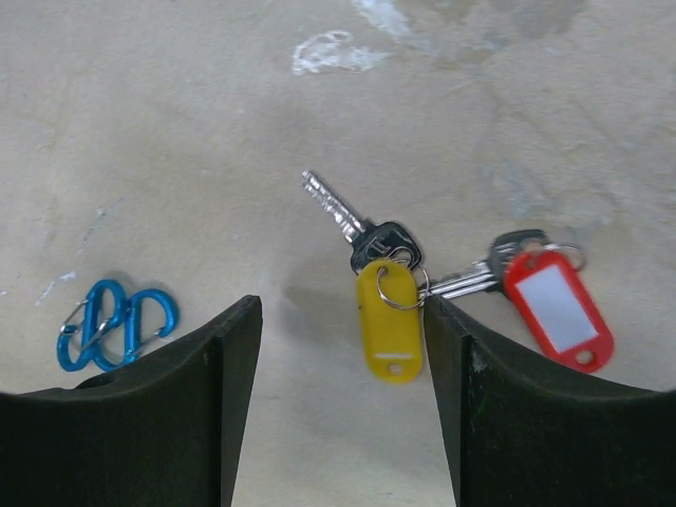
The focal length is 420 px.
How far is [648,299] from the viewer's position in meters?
0.14

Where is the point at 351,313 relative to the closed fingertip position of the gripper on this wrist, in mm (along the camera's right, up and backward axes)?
(3, -5, -11)

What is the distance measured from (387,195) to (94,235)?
0.13m

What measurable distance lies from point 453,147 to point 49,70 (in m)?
0.17

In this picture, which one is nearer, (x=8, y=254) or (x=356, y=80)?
(x=356, y=80)

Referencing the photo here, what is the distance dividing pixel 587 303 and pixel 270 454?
0.467ft

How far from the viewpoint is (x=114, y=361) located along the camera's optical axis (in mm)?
190

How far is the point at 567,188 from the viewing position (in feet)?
0.44

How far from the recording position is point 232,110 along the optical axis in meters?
0.15

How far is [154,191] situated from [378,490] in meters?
0.16

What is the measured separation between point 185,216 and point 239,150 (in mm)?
36

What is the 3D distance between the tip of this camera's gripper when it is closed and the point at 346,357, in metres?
0.03

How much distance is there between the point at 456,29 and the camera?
0.13 metres

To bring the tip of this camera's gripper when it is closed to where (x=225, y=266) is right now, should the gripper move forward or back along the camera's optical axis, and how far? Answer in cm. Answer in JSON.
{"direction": "forward", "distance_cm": 1.9}

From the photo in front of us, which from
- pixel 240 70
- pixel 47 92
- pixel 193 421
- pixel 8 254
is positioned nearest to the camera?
pixel 193 421

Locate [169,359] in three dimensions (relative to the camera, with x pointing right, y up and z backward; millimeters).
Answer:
(-37, -21, -87)

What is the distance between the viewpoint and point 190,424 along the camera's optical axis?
3.21 inches

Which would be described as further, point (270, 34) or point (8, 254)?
point (8, 254)

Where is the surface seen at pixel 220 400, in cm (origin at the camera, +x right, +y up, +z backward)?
(-3.0, -3.4, -9.9)

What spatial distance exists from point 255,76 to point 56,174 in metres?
0.10

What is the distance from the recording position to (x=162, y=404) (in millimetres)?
69

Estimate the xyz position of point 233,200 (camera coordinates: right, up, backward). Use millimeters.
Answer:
(-43, 23, -162)

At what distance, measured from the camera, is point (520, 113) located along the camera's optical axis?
133 millimetres

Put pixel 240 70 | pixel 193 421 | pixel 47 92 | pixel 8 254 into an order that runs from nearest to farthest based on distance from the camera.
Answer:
pixel 193 421, pixel 240 70, pixel 47 92, pixel 8 254

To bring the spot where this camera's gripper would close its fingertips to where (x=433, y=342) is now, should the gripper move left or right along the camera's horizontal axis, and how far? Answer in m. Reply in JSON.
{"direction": "right", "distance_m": 0.030}

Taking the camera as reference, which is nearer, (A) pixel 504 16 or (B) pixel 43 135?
(A) pixel 504 16

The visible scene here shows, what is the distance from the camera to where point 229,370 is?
0.351 ft
